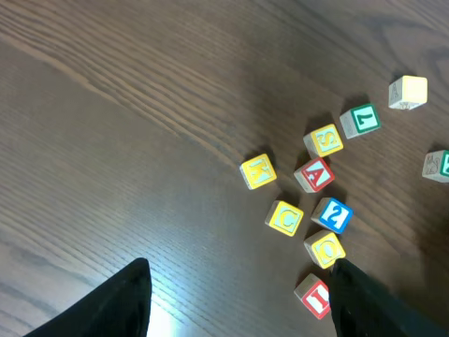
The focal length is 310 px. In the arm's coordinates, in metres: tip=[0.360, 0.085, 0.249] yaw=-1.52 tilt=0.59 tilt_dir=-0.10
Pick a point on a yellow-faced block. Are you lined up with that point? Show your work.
Yellow-faced block: at (257, 171)
Where the gripper would land: (214, 225)
Error right in the picture ~ 0.044 m
Error up in the picture ~ 0.060 m
Picture right, in the arm's axes = (cos(yaw), sin(yaw)) = (cos(-1.52), sin(-1.52)) = (0.051, -0.999)
Picture up, in the arm's axes = (-sin(yaw), cos(yaw)) = (0.999, 0.051)
Move = error right * picture right + error up * picture up = 0.044 * (0.051, -0.999) + 0.060 * (0.999, 0.051) = (0.062, -0.041) m
New position = tip + move = (0.360, 0.085) + (0.062, -0.041) = (0.422, 0.044) m
Length of the move = sqrt(0.062**2 + (-0.041)**2) = 0.074 m
Lined up (within 0.02 m)? 0.074 >= 0.02, so no
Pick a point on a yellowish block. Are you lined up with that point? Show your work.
Yellowish block: at (324, 246)
Where the gripper would land: (214, 225)
Error right in the picture ~ 0.117 m
Error up in the picture ~ -0.020 m
Picture right, in the arm's axes = (cos(yaw), sin(yaw)) = (cos(-1.52), sin(-1.52)) = (0.051, -0.999)
Picture up, in the arm's axes = (-sin(yaw), cos(yaw)) = (0.999, 0.051)
Move = error right * picture right + error up * picture up = 0.117 * (0.051, -0.999) + (-0.020) * (0.999, 0.051) = (-0.014, -0.118) m
New position = tip + move = (0.360, 0.085) + (-0.014, -0.118) = (0.346, -0.033) m
Length of the move = sqrt((-0.014)**2 + (-0.118)**2) = 0.119 m
Lined up (within 0.02 m)? 0.119 >= 0.02, so no
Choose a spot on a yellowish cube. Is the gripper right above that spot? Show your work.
Yellowish cube: at (324, 143)
Where the gripper would land: (214, 225)
Error right in the picture ~ 0.118 m
Error up in the picture ~ 0.092 m
Picture right, in the arm's axes = (cos(yaw), sin(yaw)) = (cos(-1.52), sin(-1.52)) = (0.051, -0.999)
Picture up, in the arm's axes = (-sin(yaw), cos(yaw)) = (0.999, 0.051)
Move = error right * picture right + error up * picture up = 0.118 * (0.051, -0.999) + 0.092 * (0.999, 0.051) = (0.098, -0.113) m
New position = tip + move = (0.360, 0.085) + (0.098, -0.113) = (0.458, -0.028) m
Length of the move = sqrt(0.098**2 + (-0.113)**2) = 0.150 m
Lined up (within 0.02 m)? 0.150 >= 0.02, so no
